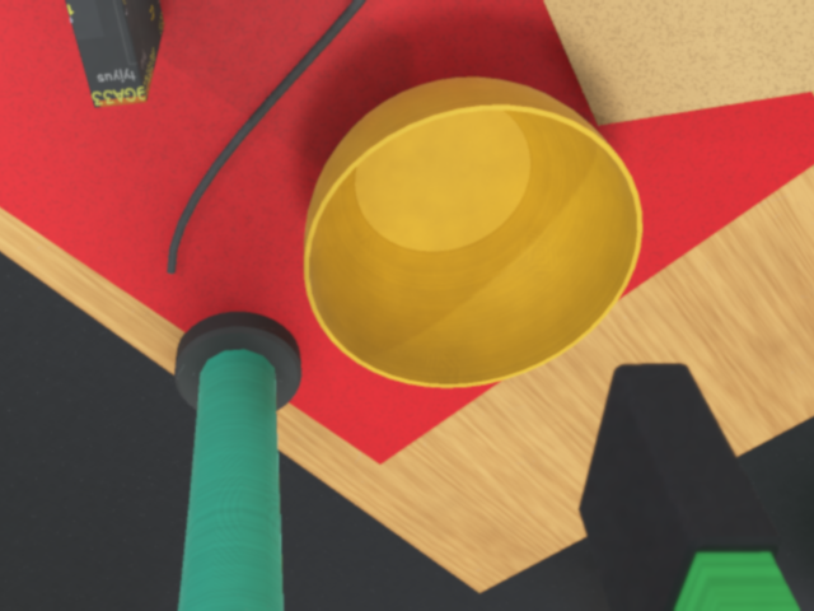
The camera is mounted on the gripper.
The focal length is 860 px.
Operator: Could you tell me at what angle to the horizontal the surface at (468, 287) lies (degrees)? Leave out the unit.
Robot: 58
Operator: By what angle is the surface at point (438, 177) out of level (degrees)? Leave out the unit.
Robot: 0
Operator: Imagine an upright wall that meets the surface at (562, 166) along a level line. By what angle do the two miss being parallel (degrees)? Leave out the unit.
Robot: 32
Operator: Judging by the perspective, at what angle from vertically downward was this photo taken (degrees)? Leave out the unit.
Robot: 39
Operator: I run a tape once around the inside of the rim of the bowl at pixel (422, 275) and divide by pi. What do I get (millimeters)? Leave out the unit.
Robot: 176
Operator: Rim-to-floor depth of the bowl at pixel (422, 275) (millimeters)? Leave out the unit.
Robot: 93
